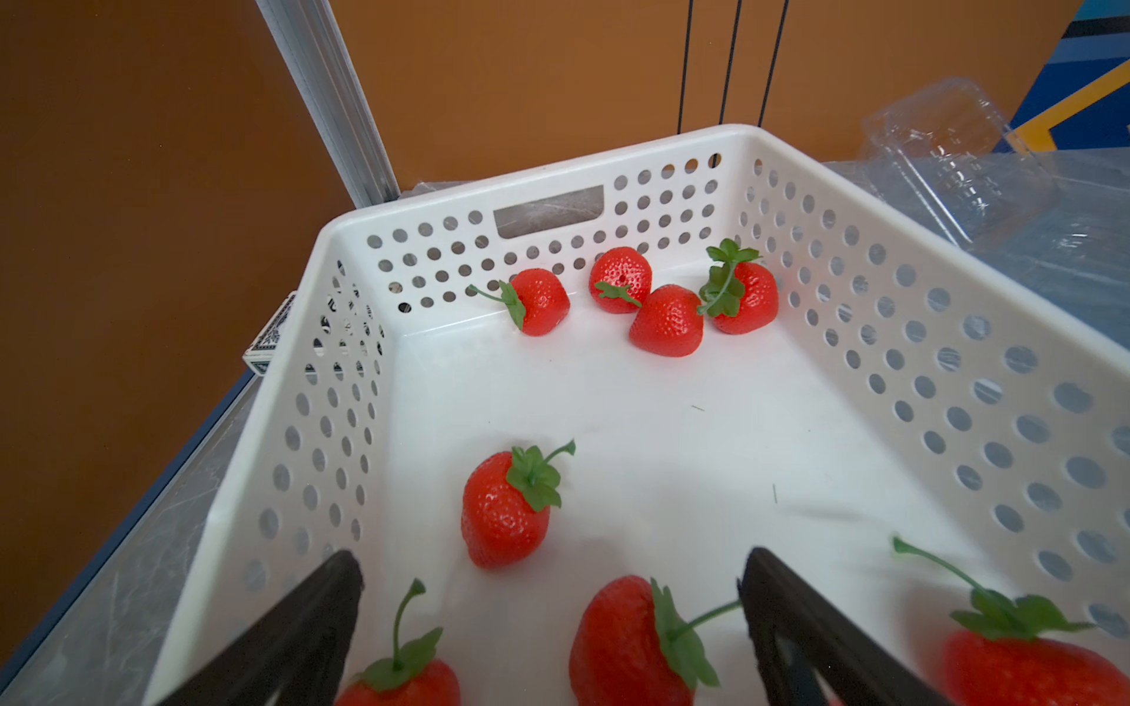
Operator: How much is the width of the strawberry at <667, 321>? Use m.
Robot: 0.038 m or so.
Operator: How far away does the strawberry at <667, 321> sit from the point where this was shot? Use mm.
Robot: I'd estimate 226 mm.
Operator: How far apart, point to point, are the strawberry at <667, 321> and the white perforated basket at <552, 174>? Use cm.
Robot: Somewhere around 10.5 cm.
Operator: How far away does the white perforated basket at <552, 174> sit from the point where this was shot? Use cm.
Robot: It's roughly 23.4 cm from the lens.
